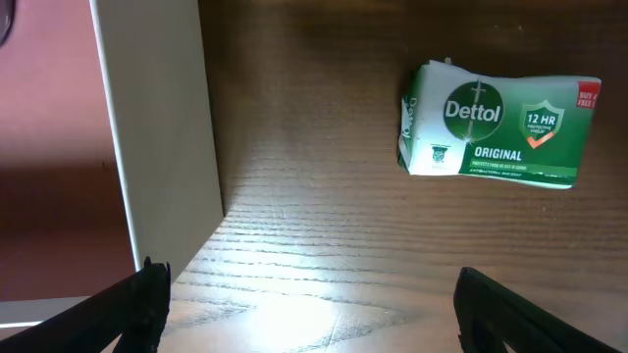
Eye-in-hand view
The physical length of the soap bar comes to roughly 8.9 cm.
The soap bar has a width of 4.8 cm.
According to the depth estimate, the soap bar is 15.0 cm from the camera.
